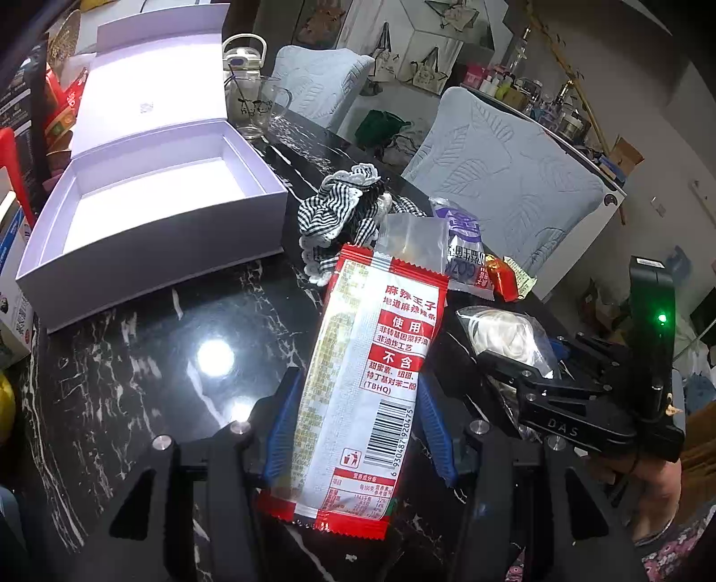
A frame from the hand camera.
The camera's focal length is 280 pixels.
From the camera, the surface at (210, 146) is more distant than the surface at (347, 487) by 19cm.
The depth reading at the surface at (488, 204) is 52cm.
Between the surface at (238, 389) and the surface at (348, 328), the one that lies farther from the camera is the surface at (238, 389).
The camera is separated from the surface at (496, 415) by 18cm.
